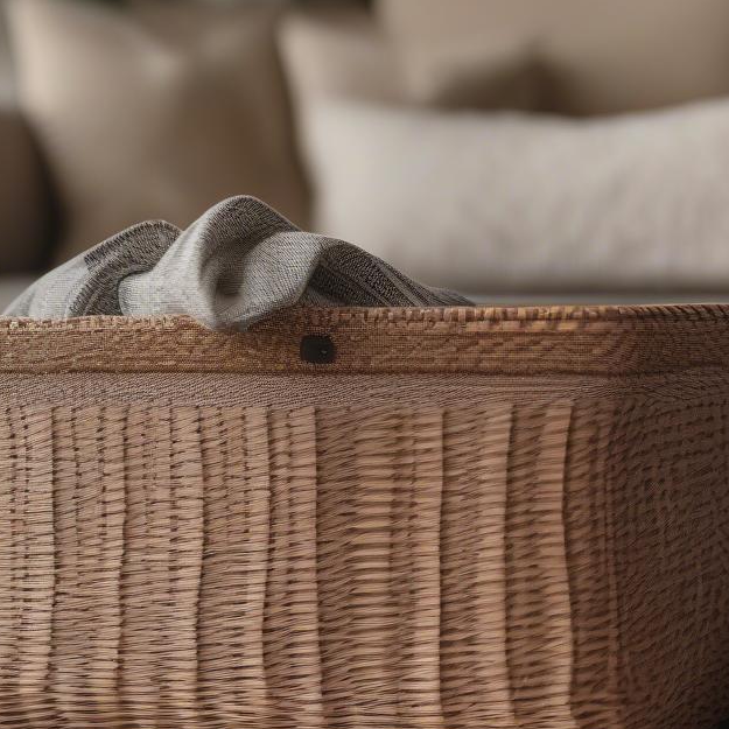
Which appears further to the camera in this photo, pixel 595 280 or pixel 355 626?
pixel 595 280

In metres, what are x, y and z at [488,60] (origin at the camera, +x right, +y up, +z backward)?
(0.15, 0.38, -1.88)

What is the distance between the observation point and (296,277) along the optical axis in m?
0.58

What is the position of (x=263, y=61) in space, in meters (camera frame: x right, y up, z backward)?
(-0.14, 0.41, -2.01)

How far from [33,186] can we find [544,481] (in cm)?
144

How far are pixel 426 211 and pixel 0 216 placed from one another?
53 centimetres

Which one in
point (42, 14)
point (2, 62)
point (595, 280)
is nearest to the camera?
point (595, 280)

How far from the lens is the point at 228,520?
61cm

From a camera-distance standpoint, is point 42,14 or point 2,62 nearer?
point 42,14

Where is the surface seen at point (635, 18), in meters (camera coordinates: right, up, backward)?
(0.34, 0.44, -1.93)

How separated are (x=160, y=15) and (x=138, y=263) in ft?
4.97

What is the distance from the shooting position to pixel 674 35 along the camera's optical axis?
1918 mm

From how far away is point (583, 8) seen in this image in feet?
6.41

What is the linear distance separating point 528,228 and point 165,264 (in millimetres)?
1069

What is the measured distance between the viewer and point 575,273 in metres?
1.64

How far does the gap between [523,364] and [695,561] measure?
142 mm

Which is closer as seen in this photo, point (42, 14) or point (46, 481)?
point (46, 481)

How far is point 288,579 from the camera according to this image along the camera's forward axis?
1.97 ft

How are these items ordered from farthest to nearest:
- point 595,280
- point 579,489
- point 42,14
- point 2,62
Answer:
point 2,62 > point 42,14 > point 595,280 > point 579,489

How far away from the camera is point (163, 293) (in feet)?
2.02

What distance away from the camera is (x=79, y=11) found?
2028 millimetres

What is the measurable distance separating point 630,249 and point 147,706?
1.10 metres

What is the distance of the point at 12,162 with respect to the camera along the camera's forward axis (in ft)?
6.07
